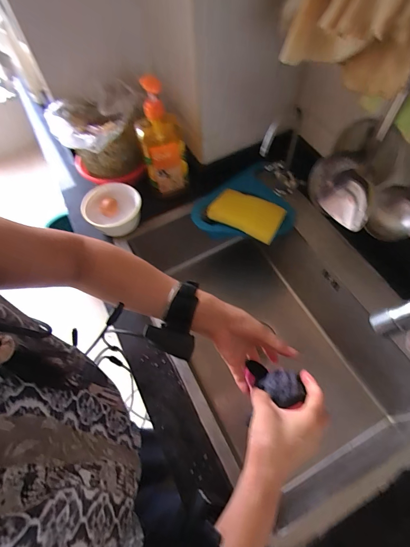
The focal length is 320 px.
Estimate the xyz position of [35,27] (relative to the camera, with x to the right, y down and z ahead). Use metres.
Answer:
(-0.348, -0.506, 0.653)

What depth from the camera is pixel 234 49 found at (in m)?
0.672

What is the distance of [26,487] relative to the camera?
0.218 meters

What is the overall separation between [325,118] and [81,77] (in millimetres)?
558

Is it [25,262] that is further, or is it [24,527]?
[25,262]

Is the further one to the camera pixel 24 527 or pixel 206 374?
pixel 206 374

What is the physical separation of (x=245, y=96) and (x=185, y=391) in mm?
660

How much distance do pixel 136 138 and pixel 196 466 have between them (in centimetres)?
65.2

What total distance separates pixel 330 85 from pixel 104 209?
529mm

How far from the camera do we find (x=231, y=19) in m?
0.616

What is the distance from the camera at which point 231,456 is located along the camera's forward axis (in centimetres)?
50.1

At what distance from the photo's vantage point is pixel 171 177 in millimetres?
744

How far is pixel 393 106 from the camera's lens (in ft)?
1.354

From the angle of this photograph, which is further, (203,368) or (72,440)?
(203,368)

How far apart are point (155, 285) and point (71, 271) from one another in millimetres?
108

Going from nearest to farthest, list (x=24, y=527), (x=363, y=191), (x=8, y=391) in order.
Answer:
(x=24, y=527), (x=8, y=391), (x=363, y=191)

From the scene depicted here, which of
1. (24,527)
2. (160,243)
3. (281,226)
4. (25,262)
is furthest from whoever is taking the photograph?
(160,243)

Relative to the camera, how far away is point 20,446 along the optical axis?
22.8cm

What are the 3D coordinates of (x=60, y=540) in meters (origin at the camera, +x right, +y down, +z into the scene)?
(-0.098, 0.181, 0.216)

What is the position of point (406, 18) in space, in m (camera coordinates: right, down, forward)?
(0.208, -0.264, 0.330)

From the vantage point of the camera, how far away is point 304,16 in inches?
18.59

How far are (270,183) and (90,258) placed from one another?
536 millimetres

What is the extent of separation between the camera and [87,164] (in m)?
0.786
